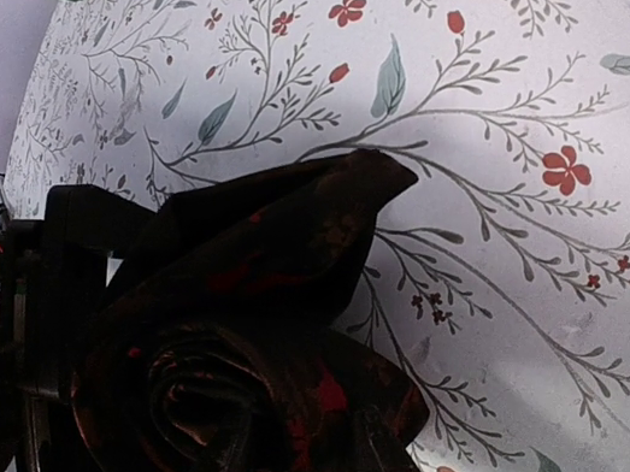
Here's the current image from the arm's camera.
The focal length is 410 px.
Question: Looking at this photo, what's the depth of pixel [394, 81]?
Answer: 13.6 centimetres from the camera.

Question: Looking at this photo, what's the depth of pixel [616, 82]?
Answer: 9.1 centimetres from the camera.

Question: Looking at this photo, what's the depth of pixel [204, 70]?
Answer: 20.2 centimetres from the camera.

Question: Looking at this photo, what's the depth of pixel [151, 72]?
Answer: 23.8 centimetres from the camera.

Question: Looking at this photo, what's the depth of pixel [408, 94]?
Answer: 13.2 centimetres from the camera.

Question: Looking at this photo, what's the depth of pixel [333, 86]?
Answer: 15.1 centimetres from the camera.

